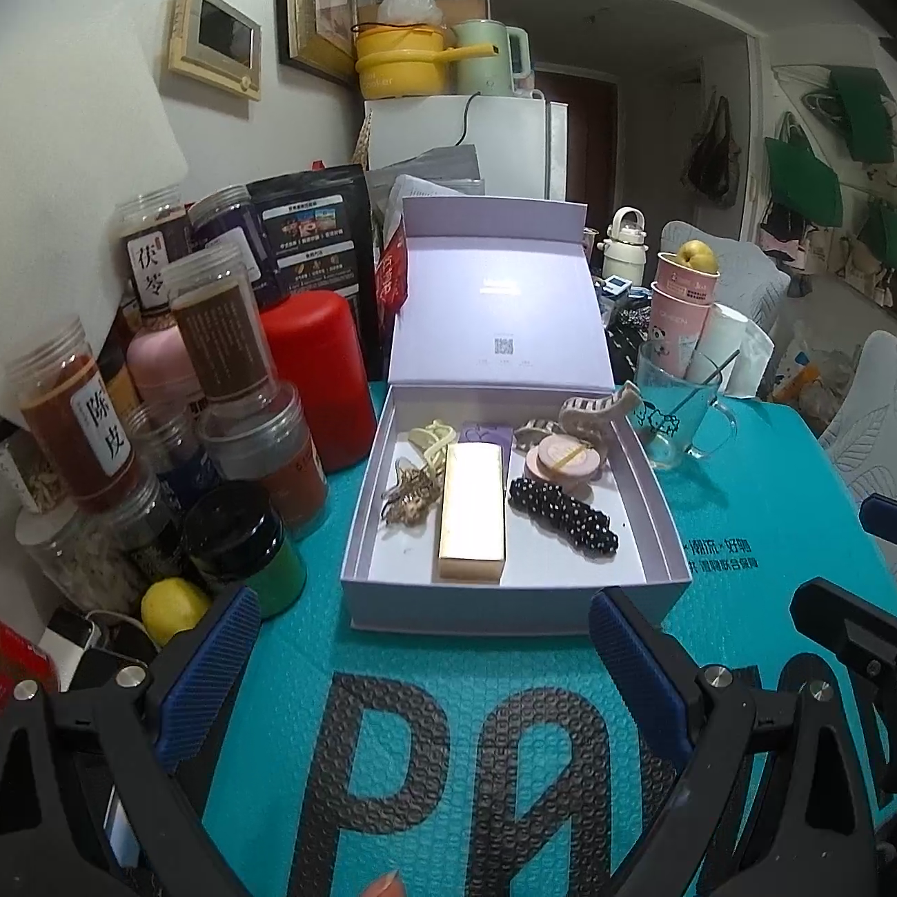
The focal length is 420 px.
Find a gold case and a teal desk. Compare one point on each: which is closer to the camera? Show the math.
Gold case: at (472, 508), depth ≈ 29.0 cm
Teal desk: at (768, 484), depth ≈ 34.7 cm
Depths: 29.0 < 34.7
Closer to the camera: gold case
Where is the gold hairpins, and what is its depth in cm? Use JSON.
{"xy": [409, 493], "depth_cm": 33.3}
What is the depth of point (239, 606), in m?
0.099
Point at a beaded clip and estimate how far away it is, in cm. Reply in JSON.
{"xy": [564, 513], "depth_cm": 31.4}
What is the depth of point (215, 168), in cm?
42.3
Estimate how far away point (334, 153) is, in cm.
84.2
